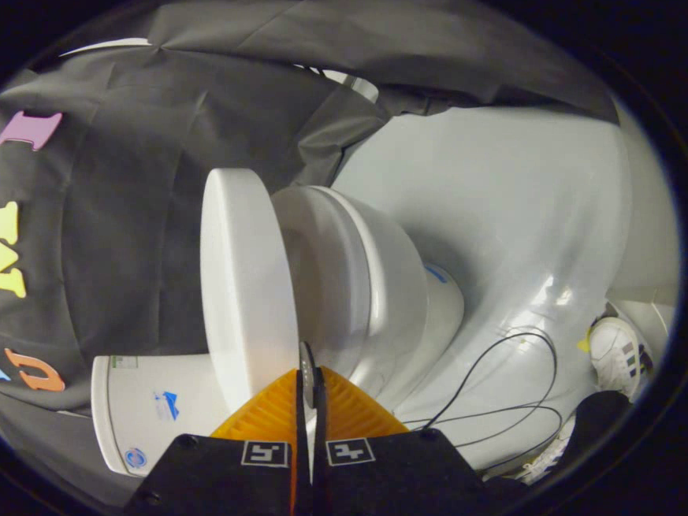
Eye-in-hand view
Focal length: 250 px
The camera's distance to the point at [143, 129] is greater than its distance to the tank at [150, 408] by nine inches.
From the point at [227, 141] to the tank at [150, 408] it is thirty-seven inches.
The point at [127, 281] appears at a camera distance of twenty-six inches.
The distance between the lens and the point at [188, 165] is twenty-eight inches.
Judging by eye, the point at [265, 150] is thirty-three inches from the camera.
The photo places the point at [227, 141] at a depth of twenty-nine inches.
